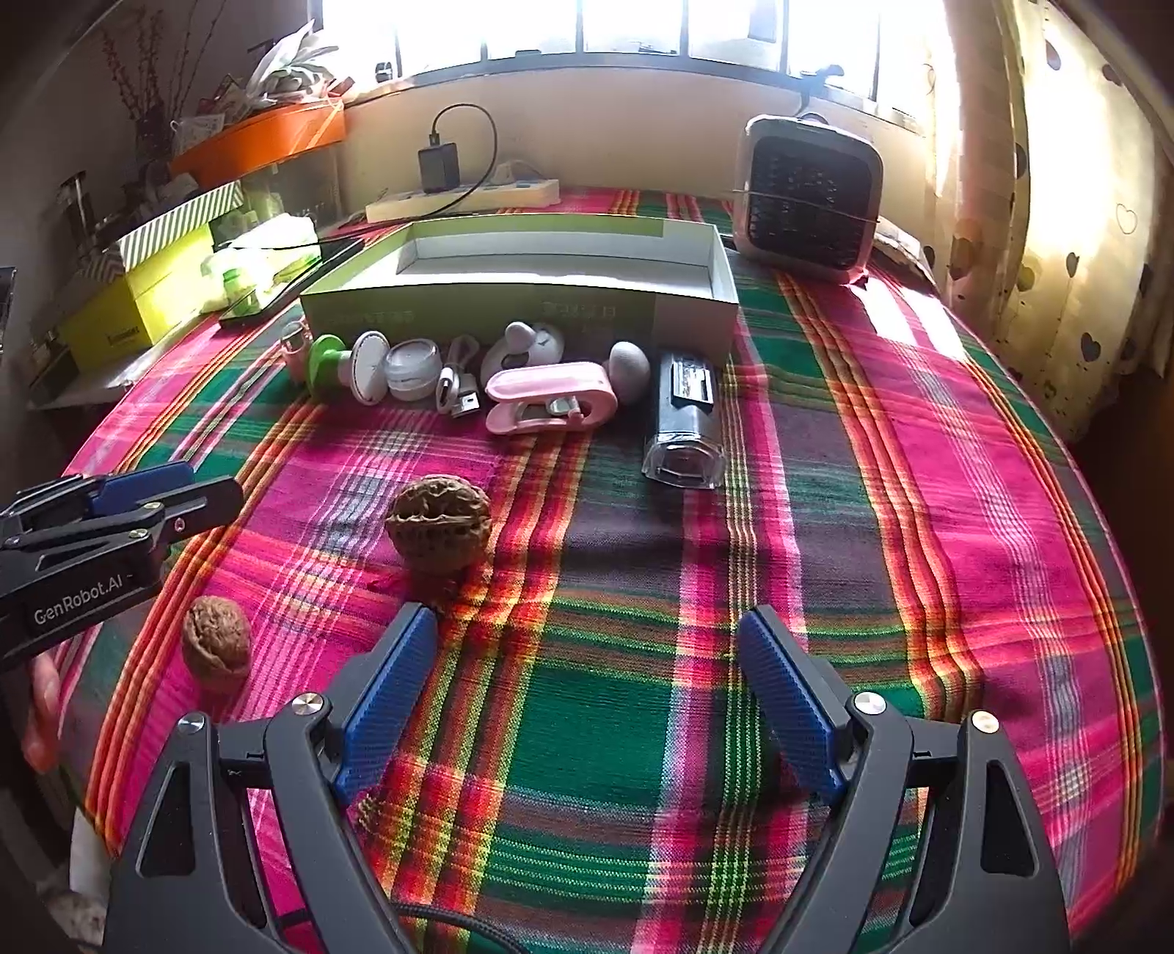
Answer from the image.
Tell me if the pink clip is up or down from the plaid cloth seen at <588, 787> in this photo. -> up
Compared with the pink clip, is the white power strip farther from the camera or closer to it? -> farther
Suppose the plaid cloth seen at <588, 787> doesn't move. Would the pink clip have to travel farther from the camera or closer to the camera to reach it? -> closer
